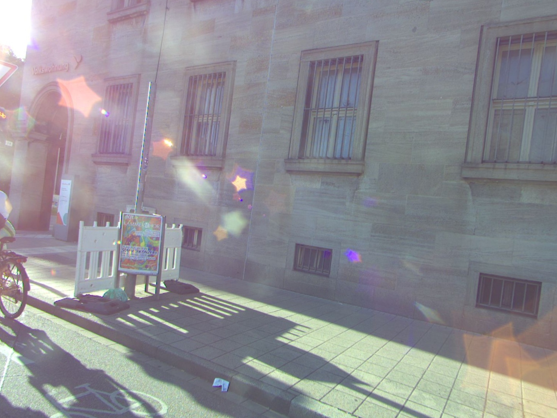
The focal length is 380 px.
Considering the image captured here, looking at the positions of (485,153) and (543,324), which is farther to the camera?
(485,153)

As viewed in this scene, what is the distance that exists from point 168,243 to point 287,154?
302 cm

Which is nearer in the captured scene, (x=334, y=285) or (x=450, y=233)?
(x=450, y=233)

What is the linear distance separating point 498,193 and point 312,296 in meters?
3.61

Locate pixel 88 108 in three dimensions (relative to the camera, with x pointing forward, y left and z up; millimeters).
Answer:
(11925, 5849, 2974)

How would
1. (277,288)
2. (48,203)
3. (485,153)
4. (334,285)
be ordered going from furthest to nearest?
(48,203) > (277,288) > (334,285) > (485,153)

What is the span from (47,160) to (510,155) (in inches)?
589

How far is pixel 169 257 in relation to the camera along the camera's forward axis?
6843 millimetres

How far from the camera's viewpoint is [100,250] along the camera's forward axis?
5496 millimetres

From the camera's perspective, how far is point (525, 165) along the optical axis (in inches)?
238

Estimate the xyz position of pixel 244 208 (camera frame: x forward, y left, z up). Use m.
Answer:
(8.49, 0.76, 0.02)

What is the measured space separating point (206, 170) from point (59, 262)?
3821 millimetres

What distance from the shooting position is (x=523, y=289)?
19.2 feet

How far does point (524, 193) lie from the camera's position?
582 cm

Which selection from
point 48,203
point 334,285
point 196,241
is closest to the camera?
point 334,285

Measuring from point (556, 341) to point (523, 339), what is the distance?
1.31ft

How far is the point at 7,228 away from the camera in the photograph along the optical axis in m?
4.77

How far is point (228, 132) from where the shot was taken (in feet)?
29.4

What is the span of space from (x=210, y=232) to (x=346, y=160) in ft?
11.5

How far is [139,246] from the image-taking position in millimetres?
5744

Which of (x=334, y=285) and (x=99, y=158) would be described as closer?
(x=334, y=285)

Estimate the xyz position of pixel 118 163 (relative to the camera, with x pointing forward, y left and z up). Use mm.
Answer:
(10803, 4508, 1232)

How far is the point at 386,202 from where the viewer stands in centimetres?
688
